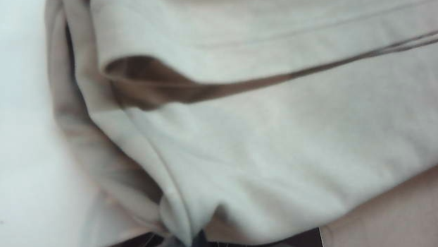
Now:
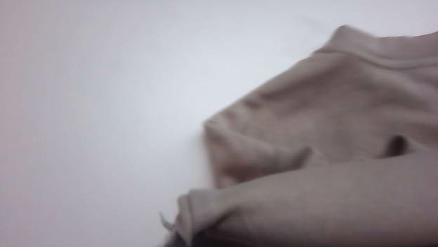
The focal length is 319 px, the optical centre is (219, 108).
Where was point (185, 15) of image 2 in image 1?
out of view
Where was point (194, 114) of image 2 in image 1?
out of view
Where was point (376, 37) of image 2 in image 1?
out of view
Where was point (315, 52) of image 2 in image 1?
out of view
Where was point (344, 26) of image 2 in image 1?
out of view
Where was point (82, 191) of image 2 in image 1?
out of view
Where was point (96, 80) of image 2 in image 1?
out of view
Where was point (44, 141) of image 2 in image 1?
out of view
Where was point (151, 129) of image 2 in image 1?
out of view
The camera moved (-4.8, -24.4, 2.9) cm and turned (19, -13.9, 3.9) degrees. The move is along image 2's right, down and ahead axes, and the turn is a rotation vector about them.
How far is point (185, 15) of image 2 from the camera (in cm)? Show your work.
In image 1: out of view, so can't triangulate
Estimated depth ≈ 25.6 cm
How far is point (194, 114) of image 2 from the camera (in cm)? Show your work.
In image 1: out of view, so can't triangulate
Estimated depth ≈ 22.5 cm
